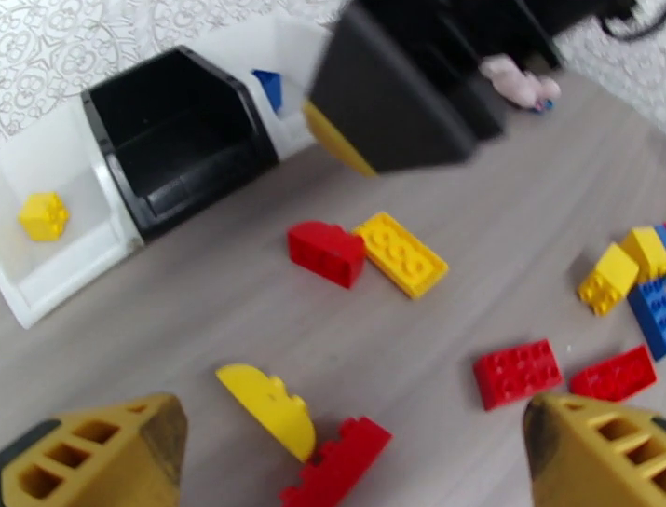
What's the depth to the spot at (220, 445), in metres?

0.195 m

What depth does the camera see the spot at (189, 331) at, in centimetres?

23.8 cm

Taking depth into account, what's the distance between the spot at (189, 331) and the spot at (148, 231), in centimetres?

7.5 cm

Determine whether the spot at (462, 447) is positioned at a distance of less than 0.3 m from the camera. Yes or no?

yes

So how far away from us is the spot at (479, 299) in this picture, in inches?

9.8 in

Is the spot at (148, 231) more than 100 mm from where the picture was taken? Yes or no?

yes

